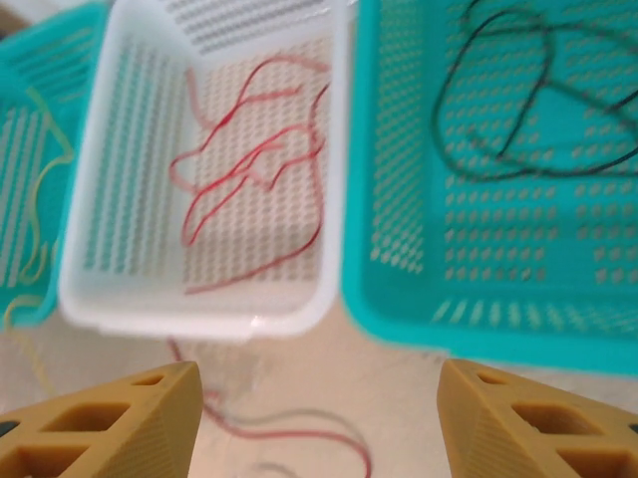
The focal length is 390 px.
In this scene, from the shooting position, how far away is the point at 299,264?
0.360 m

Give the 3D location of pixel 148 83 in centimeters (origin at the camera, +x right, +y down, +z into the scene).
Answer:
(-18.2, -16.6, 42.2)

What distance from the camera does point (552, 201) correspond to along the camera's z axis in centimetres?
28.7

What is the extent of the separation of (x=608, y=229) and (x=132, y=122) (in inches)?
16.94

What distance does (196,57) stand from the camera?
0.461 metres

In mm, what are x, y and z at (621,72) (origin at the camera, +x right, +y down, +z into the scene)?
(224, -121, 286)

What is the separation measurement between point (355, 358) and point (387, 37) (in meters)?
0.250

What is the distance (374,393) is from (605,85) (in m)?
0.293

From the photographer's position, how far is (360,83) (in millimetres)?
258

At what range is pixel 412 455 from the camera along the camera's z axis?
0.959ft

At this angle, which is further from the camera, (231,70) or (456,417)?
(231,70)

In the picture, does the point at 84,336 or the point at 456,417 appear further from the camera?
the point at 84,336

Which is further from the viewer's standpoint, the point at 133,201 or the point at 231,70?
the point at 231,70

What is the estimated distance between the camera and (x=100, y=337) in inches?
18.00

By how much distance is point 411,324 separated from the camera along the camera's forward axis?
21.3 cm

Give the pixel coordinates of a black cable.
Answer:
(521, 119)

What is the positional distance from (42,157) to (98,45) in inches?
9.97

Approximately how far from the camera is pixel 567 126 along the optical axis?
0.962 feet

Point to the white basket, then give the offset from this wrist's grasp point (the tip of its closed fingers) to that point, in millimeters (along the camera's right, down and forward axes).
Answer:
(199, 324), offset (-81, 27, 177)
